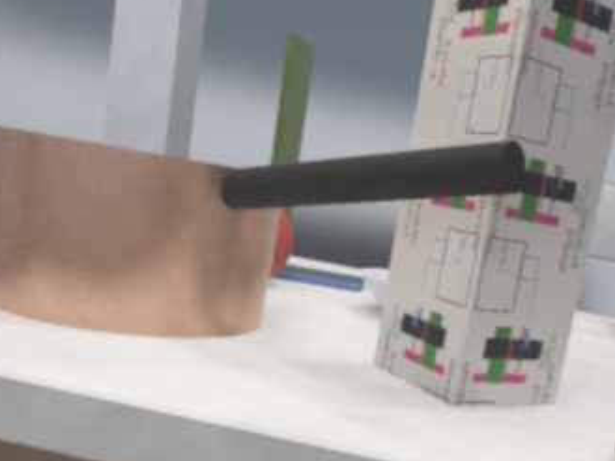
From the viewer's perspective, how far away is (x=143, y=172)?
409 mm

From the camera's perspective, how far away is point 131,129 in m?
2.32

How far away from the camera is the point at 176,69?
2299 mm

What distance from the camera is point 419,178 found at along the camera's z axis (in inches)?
13.36

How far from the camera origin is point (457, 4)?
0.40 meters

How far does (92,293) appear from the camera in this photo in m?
0.41

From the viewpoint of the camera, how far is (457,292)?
370 mm

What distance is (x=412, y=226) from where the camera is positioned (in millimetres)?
410
